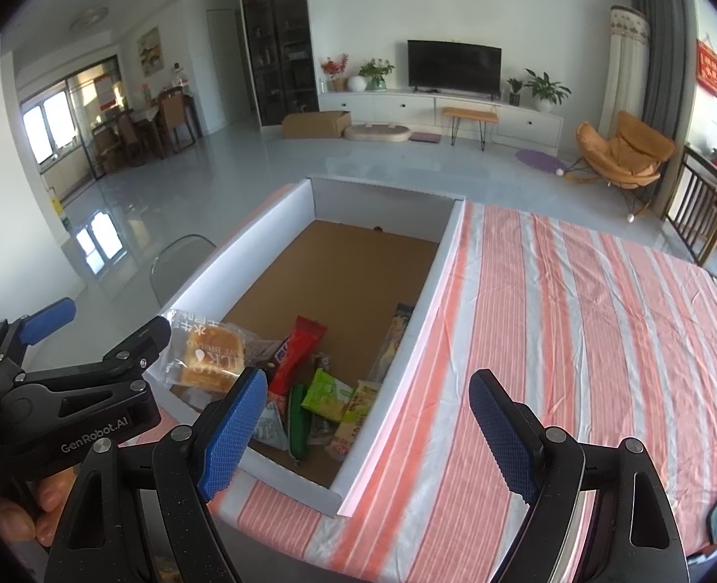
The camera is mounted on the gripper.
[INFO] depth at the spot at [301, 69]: 95.2 inches
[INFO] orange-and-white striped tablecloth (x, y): [589, 333]
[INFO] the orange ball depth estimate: not in frame
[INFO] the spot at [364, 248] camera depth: 20.2 inches
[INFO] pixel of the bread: [211, 357]
